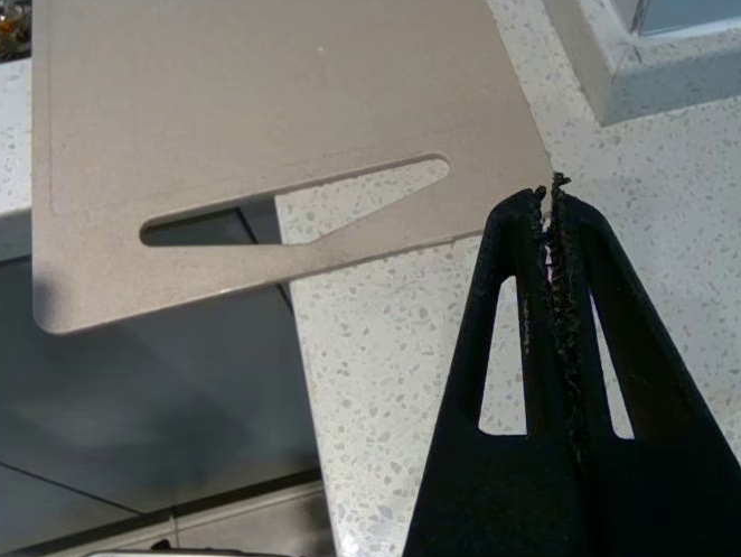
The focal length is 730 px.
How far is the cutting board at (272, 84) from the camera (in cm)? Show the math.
Physical span ≈ 26.2 cm
Edge pixels: (34, 84), (518, 84)
Span in pixels = 518 − 34 = 484 px
Distance = focal length × physical span ÷ span in pixels = 730 × 26.2 ÷ 484 = 39.5 cm
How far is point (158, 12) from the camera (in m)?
0.410
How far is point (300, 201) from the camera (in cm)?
36.0
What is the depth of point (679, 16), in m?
0.343
